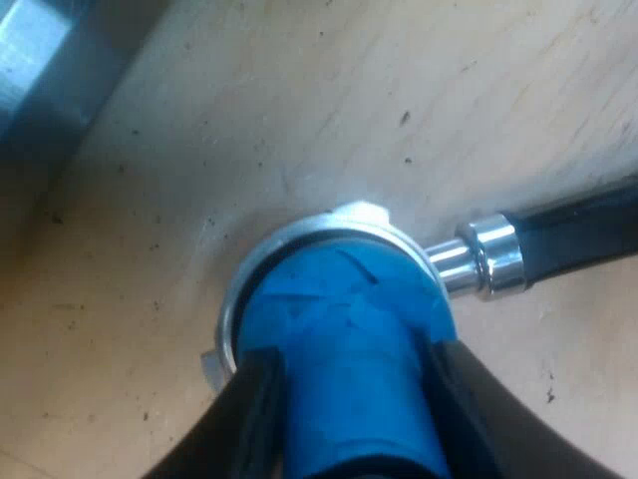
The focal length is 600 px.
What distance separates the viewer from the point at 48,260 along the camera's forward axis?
172 millimetres

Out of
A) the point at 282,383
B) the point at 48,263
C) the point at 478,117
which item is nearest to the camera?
the point at 282,383

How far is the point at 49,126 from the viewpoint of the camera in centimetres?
14.2

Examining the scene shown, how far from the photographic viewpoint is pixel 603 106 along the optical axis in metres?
0.205

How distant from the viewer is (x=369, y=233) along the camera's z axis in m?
0.146

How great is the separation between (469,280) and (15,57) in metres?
0.127

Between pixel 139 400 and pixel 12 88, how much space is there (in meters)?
0.094

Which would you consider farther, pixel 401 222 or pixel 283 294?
pixel 401 222

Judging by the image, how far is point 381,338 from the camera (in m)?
0.107

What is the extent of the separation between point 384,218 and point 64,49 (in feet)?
0.332

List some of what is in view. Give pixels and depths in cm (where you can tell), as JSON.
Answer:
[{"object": "espresso machine", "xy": [35, 60], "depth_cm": 12.5}, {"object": "metal holder", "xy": [298, 228]}, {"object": "blue tamper", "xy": [344, 299], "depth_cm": 11.9}, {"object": "wooden tabletop", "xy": [298, 100], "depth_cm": 18.5}]

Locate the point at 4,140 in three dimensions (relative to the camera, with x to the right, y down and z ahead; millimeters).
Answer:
(-68, -24, 128)

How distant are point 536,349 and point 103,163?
0.149 metres

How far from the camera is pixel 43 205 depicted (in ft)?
0.563

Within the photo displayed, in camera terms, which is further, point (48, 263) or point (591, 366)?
point (591, 366)

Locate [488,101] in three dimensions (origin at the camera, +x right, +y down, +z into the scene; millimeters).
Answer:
(52, -50, 197)

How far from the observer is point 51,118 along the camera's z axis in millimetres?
141

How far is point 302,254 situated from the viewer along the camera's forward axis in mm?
130
